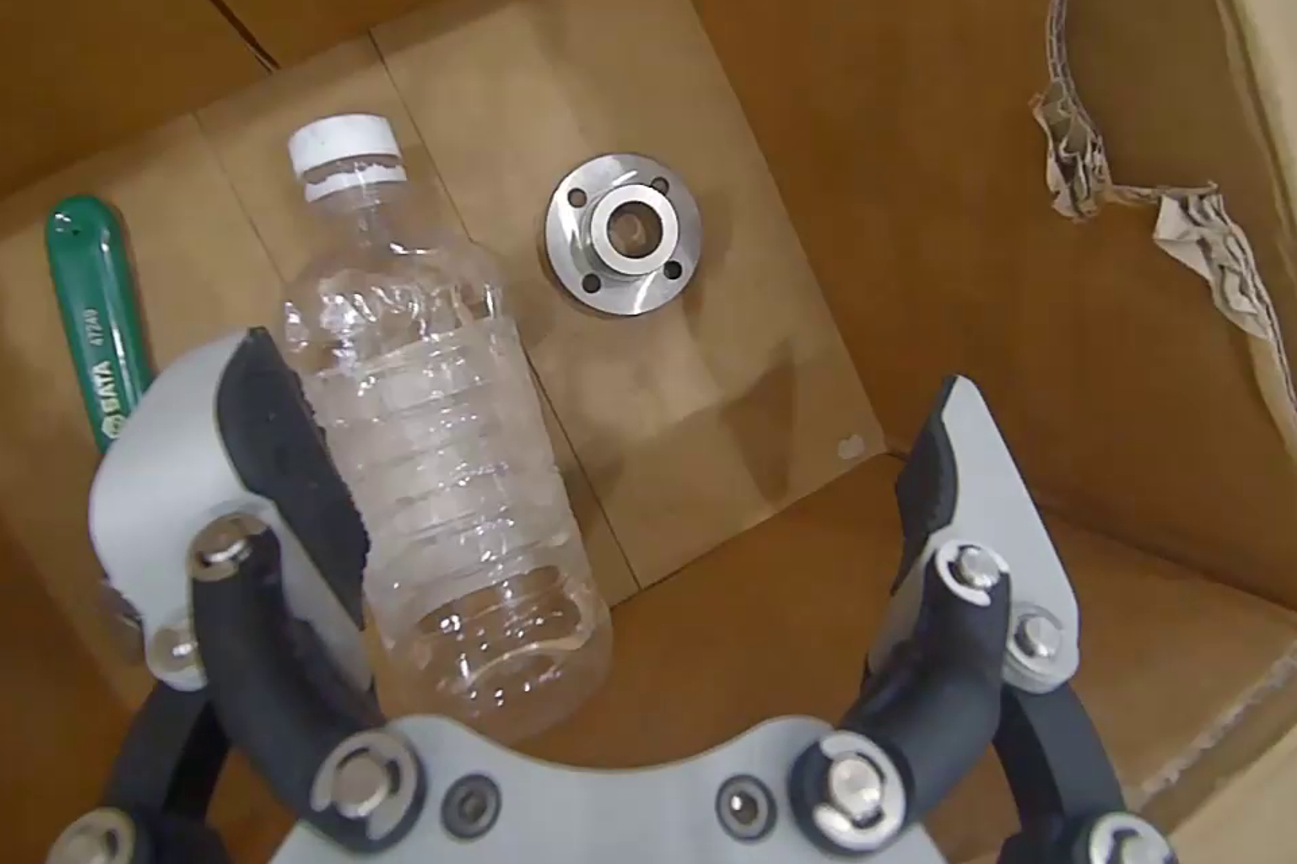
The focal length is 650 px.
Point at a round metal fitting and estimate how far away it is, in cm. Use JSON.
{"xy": [622, 234], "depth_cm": 23.8}
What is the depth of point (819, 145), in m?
0.21
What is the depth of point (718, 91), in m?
0.24
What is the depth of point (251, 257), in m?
0.21
